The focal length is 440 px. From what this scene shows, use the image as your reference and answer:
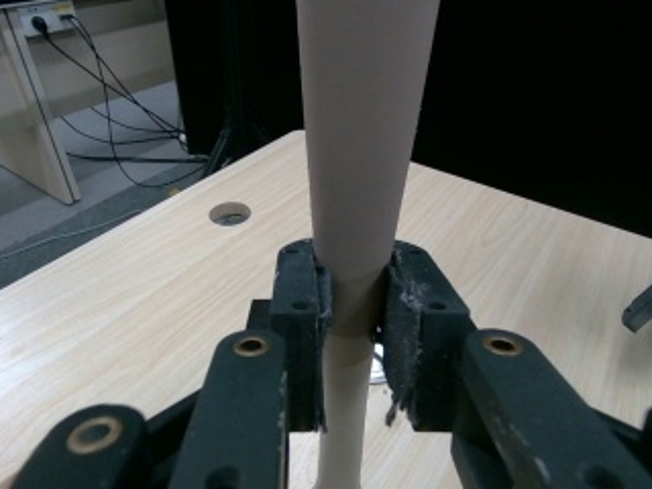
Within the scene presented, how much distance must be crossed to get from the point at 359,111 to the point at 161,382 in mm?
324

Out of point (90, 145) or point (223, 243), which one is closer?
point (223, 243)

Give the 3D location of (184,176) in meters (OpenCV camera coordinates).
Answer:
(-0.578, -0.278, 1.787)

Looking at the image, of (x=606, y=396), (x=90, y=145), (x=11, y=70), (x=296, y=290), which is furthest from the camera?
(x=90, y=145)

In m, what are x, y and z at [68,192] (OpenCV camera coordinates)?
(-0.944, -0.190, 1.587)

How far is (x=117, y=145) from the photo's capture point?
1965 millimetres

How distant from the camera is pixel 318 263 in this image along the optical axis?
0.095 m

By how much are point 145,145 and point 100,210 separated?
1.673ft

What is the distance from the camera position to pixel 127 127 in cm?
208.4

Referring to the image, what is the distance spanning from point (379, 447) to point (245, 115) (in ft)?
4.413

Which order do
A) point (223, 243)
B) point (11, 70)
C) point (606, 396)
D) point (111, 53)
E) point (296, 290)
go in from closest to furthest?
1. point (296, 290)
2. point (606, 396)
3. point (223, 243)
4. point (11, 70)
5. point (111, 53)

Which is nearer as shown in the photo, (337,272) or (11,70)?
(337,272)

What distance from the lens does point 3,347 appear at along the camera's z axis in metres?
0.352

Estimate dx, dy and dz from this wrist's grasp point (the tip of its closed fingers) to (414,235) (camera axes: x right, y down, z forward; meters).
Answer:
(0.093, -0.018, 0.389)

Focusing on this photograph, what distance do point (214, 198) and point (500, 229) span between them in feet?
1.121

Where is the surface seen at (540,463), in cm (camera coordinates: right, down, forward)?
(2.4, 2.4, 4.9)

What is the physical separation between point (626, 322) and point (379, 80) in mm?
391

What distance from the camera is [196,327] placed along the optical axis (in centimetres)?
38.1

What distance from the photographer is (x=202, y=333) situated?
37.6cm

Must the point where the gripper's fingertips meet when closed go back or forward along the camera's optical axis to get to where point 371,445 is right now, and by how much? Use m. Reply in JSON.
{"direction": "forward", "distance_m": 0.194}

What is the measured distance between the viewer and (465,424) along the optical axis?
0.242 feet

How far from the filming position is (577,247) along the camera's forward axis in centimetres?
49.8

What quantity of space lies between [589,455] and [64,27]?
171.1 centimetres

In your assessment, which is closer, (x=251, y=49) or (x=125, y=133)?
(x=251, y=49)

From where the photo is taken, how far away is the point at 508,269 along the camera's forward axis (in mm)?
464

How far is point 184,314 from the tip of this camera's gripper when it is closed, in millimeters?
311

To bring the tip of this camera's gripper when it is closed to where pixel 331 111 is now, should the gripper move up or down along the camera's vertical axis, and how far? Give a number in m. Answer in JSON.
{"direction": "up", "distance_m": 0.028}
